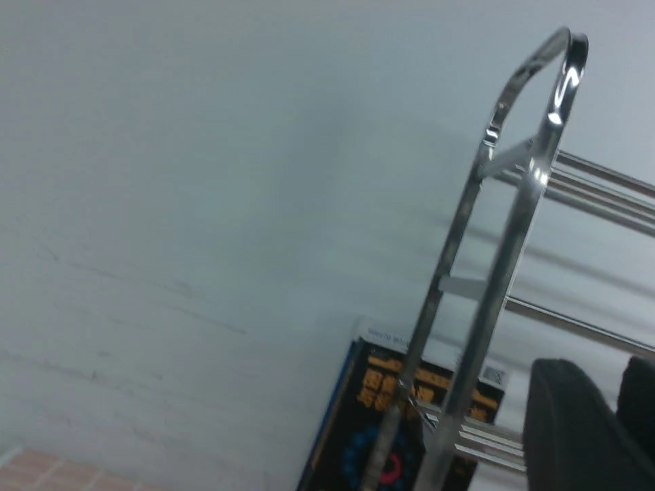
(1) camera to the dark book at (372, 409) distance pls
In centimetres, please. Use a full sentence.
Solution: From the viewpoint of this photo, the dark book at (372, 409) is 78cm away.
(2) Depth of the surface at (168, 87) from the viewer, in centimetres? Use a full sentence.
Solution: The surface at (168, 87) lies at roughly 87cm from the camera.
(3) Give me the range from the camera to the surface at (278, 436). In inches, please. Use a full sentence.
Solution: From where the picture was taken, the surface at (278, 436) is about 34in away.
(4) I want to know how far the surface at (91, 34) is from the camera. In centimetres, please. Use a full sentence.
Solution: Along the camera's viewing axis, the surface at (91, 34) is 87cm out.
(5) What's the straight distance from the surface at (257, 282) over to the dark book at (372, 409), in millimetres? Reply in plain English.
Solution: Straight-line distance, the surface at (257, 282) to the dark book at (372, 409): 237mm.
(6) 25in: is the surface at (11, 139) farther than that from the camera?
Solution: Yes
